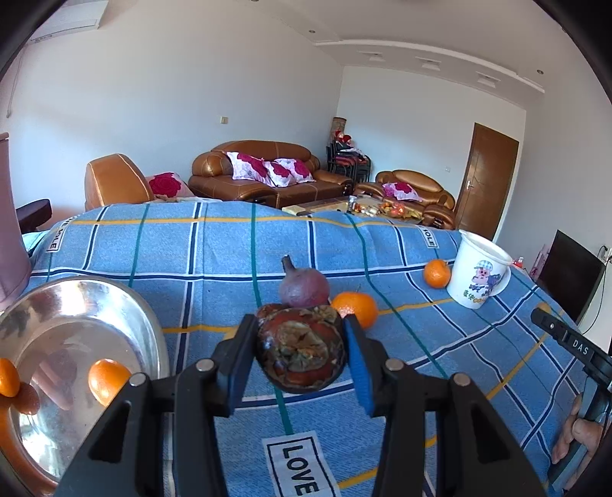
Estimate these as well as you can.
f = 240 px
For the log: distance between pixel (218, 124) and the shiny metal plate at (126, 306) in metres? Round it. Tell me briefly.

Best guess: 2.8 meters.

distance camera the bench at (214, 244)
Measure in metres. Round it. Answer in a sentence.

It's roughly 0.3 meters from the lens.

What is the distance between the camera and the stem at (288, 263) in metres? Round it. Tell me briefly.

0.2 meters, roughly.

distance camera pixel (360, 231)
Measure in metres. Round it. Answer in a sentence.

Pixel (360, 231) sits about 0.3 meters away.

Depth estimate for pixel (299, 100), please. Measure in metres. Round it. Answer in a sentence.

The depth is 3.1 meters.

